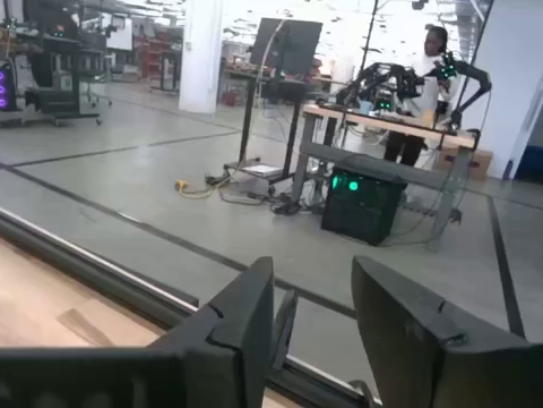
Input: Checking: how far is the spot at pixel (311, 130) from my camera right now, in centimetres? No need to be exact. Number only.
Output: 298
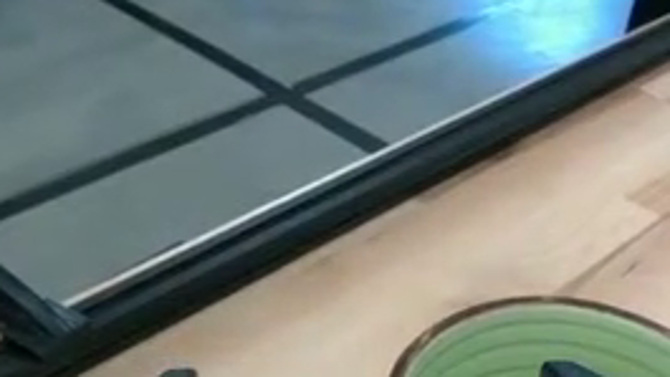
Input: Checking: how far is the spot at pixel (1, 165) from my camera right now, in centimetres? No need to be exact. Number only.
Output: 203
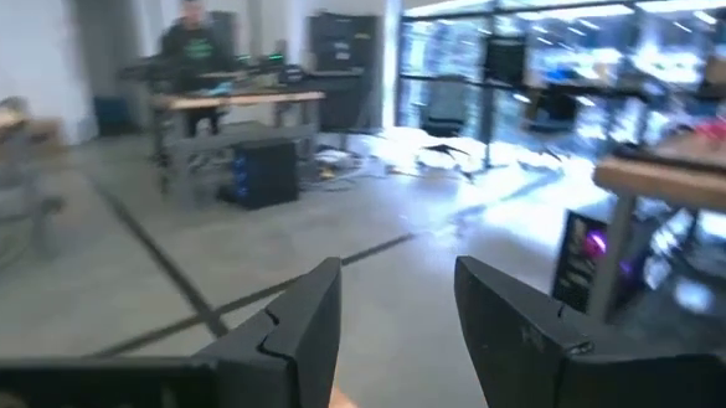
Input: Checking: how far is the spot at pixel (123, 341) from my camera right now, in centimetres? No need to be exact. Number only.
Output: 167
